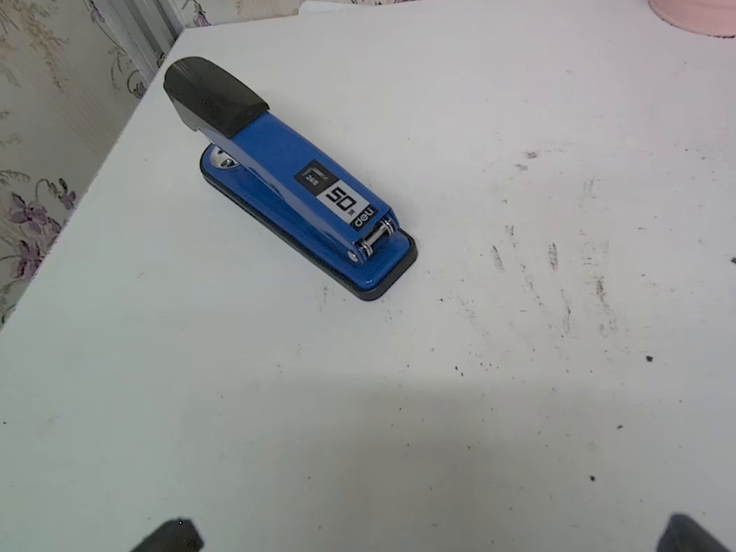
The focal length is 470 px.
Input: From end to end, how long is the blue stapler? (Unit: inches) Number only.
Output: 6.0
